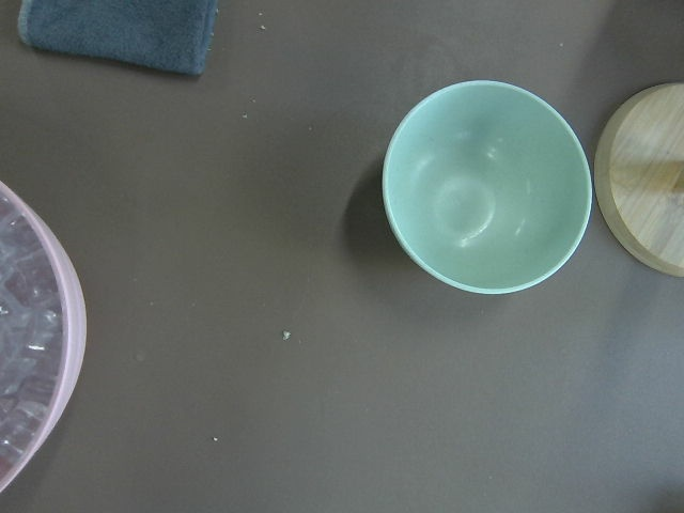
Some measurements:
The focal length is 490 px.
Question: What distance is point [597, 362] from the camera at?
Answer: Maybe 0.362 m.

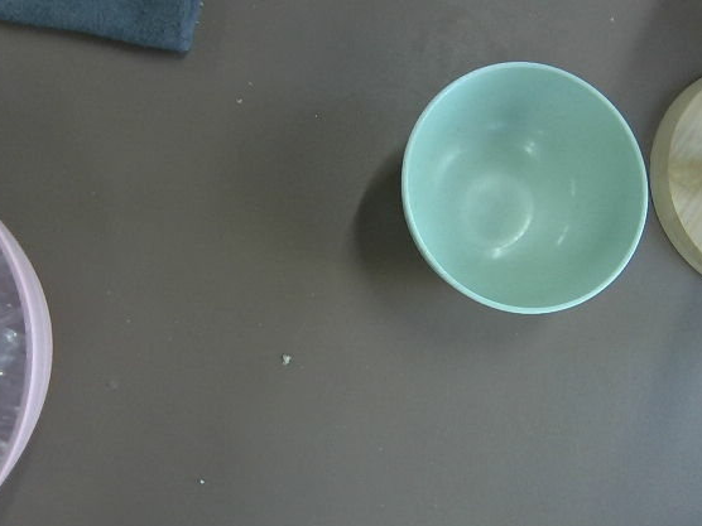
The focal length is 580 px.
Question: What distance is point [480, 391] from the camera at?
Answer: Maybe 0.352 m.

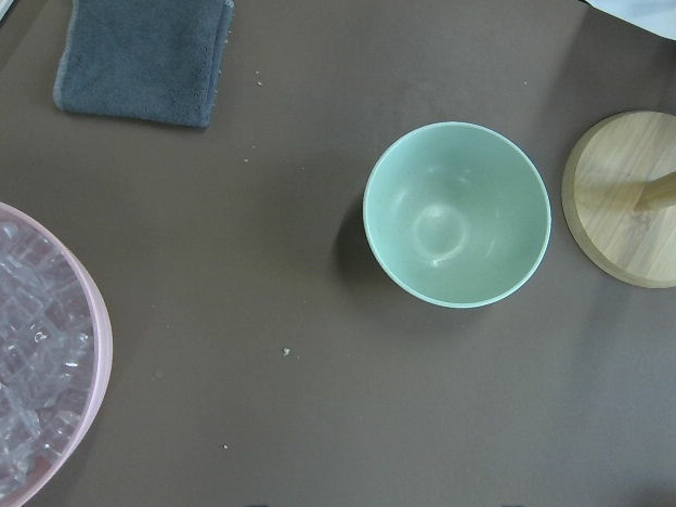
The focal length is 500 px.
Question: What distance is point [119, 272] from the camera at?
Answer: Maybe 0.390 m.

